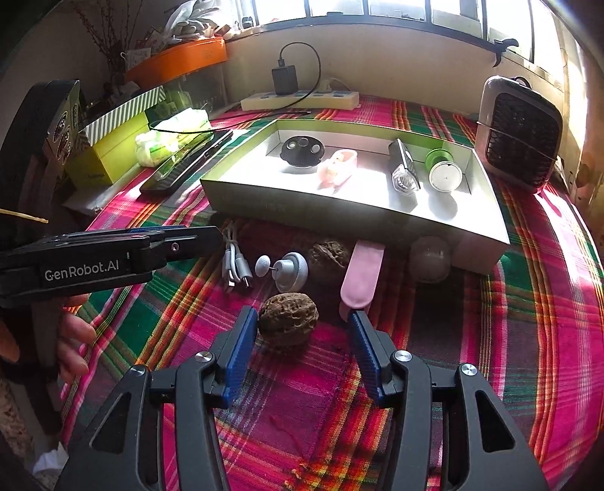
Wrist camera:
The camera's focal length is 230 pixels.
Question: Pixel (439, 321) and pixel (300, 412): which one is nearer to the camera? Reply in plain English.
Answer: Looks like pixel (300, 412).

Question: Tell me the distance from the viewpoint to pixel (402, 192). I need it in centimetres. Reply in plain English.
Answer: About 19 centimetres.

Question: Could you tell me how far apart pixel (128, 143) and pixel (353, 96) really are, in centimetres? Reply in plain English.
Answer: Estimated: 45 centimetres.

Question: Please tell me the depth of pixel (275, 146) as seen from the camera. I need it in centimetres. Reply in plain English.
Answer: The depth is 28 centimetres.

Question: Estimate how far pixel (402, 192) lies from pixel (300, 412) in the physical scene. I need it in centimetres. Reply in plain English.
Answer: Looks like 19 centimetres.

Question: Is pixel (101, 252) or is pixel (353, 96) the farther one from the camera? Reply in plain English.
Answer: Looks like pixel (353, 96).

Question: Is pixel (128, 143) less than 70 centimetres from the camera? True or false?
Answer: True

